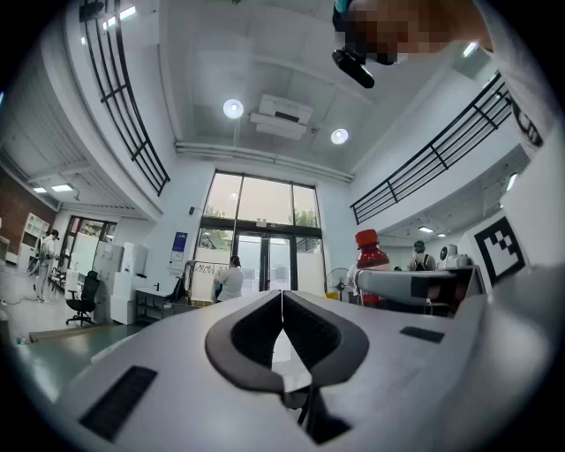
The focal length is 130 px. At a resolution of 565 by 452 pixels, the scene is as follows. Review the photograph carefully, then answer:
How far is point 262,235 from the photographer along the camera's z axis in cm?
355.1

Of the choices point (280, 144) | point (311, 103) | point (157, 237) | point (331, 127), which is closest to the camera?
point (157, 237)

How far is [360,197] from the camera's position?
4151mm

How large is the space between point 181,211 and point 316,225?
3838 millimetres

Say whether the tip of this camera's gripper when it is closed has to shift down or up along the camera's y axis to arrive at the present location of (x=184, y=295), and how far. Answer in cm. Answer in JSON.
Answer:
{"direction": "down", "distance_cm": 133.3}

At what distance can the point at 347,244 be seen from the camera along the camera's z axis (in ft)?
12.51

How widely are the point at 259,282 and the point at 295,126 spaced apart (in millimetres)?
4309

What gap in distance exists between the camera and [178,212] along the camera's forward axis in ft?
9.17

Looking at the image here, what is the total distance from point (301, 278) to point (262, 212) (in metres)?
2.13

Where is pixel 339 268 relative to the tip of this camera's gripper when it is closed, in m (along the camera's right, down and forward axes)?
(1.323, 0.927, 2.694)

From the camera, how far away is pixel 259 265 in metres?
3.23

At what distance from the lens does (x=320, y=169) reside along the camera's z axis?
4.28 metres

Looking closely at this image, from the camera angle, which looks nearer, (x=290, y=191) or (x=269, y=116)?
(x=269, y=116)

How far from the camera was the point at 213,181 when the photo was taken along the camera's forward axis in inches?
146.12

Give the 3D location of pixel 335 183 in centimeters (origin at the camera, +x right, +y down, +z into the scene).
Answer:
(208.1, -163.1, 477.7)

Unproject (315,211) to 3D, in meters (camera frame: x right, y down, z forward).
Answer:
(1.172, -0.479, 4.380)

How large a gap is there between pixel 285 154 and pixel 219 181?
94.11 inches

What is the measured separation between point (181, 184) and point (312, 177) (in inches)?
160.06

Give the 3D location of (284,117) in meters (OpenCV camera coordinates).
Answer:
(0.096, -2.556, 2.653)

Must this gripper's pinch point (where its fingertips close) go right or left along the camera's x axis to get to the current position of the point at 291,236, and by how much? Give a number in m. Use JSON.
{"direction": "right", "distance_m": 0.306}

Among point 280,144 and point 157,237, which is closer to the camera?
point 157,237

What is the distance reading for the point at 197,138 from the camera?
3.61 m

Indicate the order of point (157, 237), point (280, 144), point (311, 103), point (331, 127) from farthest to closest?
point (280, 144), point (331, 127), point (311, 103), point (157, 237)

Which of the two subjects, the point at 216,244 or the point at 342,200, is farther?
the point at 342,200

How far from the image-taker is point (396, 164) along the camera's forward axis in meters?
2.79

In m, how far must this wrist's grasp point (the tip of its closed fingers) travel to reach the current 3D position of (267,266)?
3.32

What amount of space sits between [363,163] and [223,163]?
4758 millimetres
